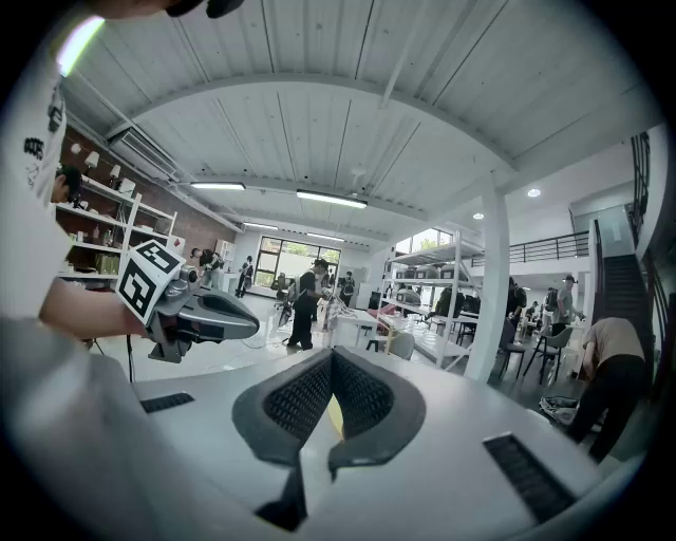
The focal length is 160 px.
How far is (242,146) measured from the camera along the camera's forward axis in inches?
70.82

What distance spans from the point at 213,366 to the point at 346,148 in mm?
3162

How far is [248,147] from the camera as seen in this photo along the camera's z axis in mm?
1829

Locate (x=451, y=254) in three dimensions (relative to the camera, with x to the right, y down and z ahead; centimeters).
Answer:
(162.1, -18.6, 197.4)

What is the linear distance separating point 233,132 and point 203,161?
1.171 metres

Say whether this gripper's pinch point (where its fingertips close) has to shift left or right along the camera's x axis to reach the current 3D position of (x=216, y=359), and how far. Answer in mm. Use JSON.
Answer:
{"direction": "left", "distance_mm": 1526}

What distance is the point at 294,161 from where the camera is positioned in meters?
2.141

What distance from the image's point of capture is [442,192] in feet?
7.214

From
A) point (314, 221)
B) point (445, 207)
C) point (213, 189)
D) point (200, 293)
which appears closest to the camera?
point (200, 293)

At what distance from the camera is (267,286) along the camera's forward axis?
4729 millimetres

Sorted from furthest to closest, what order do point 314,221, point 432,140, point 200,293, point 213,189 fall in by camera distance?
point 314,221, point 213,189, point 432,140, point 200,293

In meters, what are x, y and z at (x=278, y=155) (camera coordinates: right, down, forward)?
(-0.881, -1.672, 2.031)

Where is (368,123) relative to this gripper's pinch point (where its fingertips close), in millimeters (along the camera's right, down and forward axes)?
(336, -1580, 1226)

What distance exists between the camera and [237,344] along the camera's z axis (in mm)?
2076

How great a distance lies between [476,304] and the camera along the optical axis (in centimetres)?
356.4

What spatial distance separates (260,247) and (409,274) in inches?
172.37

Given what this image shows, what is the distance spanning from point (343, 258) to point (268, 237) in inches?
97.65

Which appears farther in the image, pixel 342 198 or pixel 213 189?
pixel 213 189

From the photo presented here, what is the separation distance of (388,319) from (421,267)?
1.248m

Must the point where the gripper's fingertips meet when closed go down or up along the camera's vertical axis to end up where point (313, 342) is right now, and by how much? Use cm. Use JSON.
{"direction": "down", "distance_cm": 139.2}

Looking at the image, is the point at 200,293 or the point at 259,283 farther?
the point at 259,283

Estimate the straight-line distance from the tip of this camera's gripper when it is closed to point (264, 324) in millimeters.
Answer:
3665

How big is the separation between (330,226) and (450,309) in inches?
148.04

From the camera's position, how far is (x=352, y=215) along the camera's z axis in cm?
379.8

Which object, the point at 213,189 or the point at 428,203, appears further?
the point at 213,189

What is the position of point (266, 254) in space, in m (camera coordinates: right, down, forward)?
(-2.230, -0.416, 4.806)

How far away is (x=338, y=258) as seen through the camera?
5.008 m
